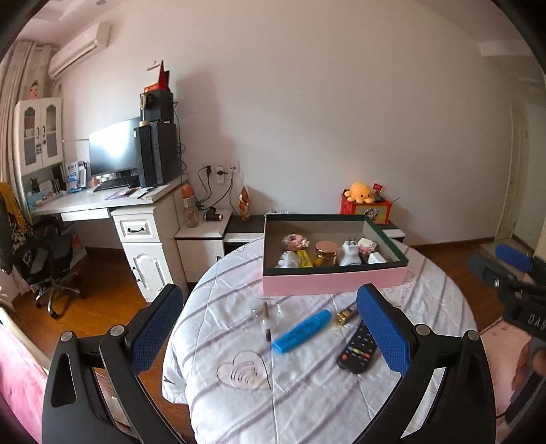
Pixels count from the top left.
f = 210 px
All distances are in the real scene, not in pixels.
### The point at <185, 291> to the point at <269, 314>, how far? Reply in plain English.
They're about 44.8 inches apart.

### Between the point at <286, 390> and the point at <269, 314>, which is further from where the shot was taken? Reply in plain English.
Probably the point at <269, 314>.

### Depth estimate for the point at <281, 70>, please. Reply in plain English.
Its depth is about 43.5 inches.

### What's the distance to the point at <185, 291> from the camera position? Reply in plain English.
About 49.7 inches from the camera.

